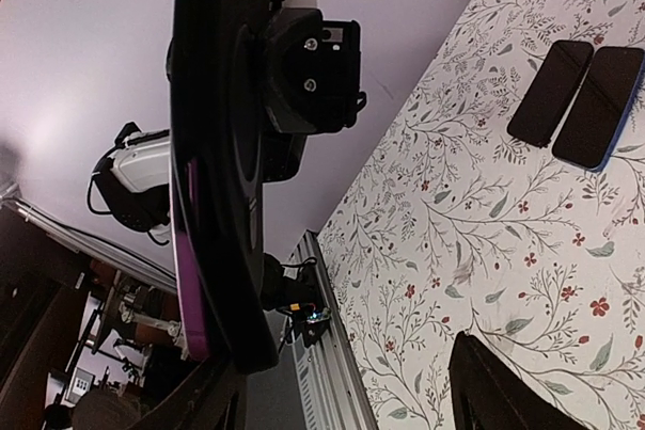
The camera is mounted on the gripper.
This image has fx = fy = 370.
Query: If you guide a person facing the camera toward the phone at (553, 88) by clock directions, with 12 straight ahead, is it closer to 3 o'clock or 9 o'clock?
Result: 9 o'clock
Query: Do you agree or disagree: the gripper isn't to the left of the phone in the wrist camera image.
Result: Disagree
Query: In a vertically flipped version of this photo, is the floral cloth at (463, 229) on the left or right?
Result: Right
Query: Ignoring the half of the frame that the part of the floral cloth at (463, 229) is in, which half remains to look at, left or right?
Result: Left
